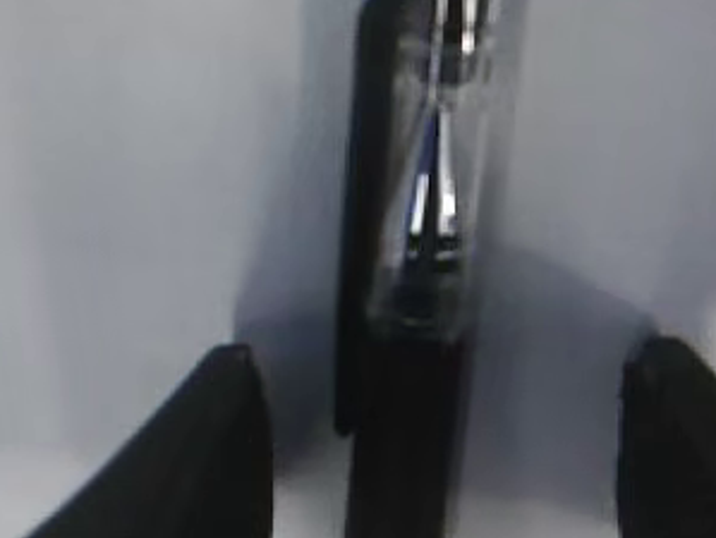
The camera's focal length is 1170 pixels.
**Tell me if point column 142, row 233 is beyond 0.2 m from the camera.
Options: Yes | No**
No

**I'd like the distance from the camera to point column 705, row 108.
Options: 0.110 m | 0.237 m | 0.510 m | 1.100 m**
0.110 m

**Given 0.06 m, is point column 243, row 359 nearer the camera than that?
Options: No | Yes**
No

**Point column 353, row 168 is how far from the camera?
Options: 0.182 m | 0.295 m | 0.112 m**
0.112 m

